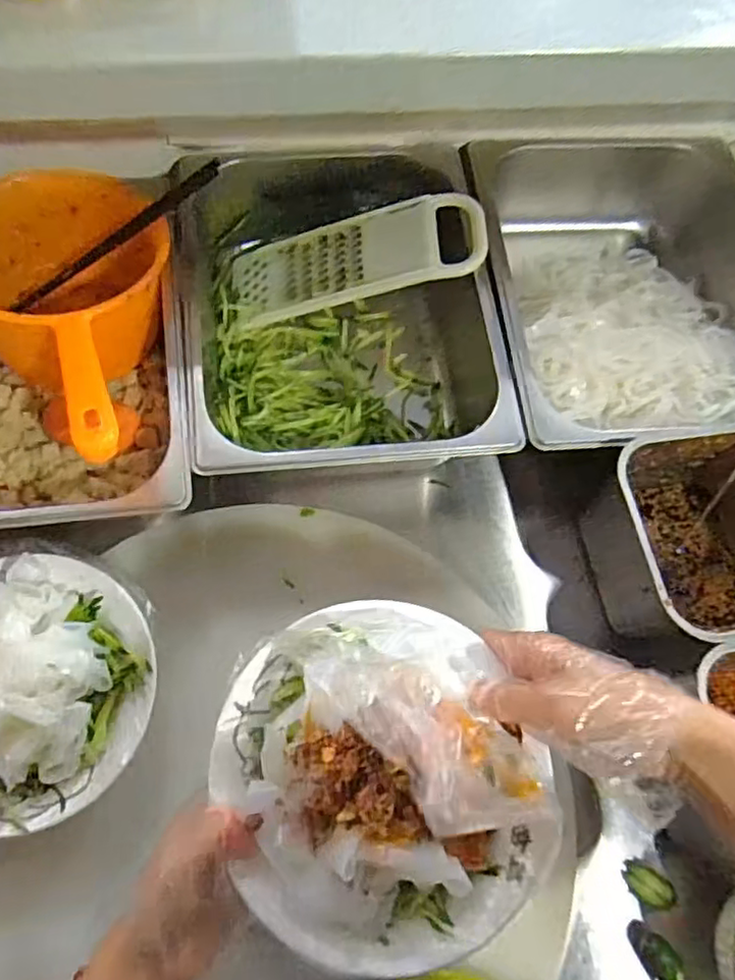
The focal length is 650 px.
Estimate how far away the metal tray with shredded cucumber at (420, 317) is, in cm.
60.0
